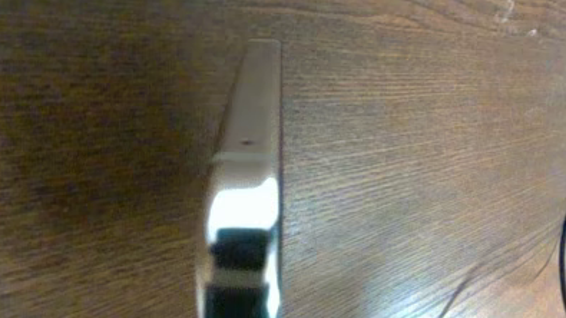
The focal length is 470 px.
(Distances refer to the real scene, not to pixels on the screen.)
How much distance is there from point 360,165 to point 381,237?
0.042 m

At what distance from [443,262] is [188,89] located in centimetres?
19.1

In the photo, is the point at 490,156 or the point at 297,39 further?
the point at 490,156

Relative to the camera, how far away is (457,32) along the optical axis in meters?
0.203

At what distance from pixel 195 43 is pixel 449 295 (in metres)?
0.226

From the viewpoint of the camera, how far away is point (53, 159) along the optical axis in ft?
0.323

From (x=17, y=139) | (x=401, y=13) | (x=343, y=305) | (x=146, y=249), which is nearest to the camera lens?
(x=17, y=139)

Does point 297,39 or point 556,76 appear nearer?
point 297,39

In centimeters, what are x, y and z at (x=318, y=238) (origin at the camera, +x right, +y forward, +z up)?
(1.3, 17.0, -2.9)

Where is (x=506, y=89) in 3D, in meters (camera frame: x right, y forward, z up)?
(0.120, 0.254, 0.037)

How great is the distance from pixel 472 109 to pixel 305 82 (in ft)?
0.392

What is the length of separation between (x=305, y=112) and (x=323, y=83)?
1.1 cm

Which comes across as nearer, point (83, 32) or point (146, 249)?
point (83, 32)

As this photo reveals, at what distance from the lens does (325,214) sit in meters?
0.170

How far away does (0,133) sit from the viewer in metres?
0.090

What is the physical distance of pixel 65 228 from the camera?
0.104 metres

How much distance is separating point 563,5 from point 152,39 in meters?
0.267

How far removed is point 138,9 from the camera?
0.104m

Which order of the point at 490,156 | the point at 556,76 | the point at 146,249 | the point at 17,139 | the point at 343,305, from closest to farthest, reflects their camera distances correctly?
the point at 17,139 < the point at 146,249 < the point at 343,305 < the point at 490,156 < the point at 556,76

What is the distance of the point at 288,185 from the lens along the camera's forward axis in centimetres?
15.2

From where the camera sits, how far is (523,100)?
27.5 centimetres

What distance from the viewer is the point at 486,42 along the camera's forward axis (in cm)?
22.3

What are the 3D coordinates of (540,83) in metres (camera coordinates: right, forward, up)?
(0.156, 0.287, 0.045)
